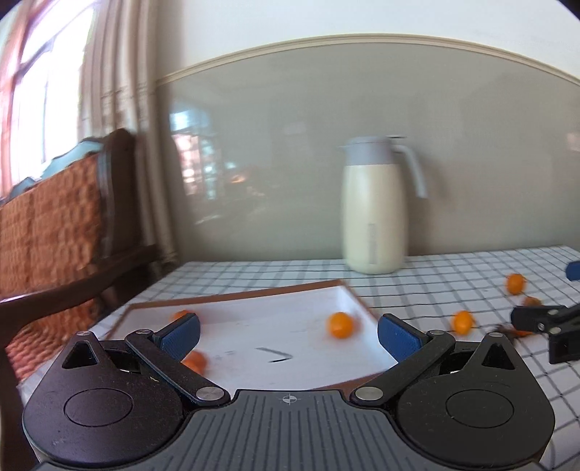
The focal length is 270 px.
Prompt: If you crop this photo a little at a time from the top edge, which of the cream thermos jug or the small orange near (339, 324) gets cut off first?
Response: the cream thermos jug

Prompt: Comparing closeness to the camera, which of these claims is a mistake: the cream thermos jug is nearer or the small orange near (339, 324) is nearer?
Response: the cream thermos jug is nearer

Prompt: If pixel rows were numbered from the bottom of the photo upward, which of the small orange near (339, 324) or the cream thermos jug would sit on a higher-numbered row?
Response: the cream thermos jug

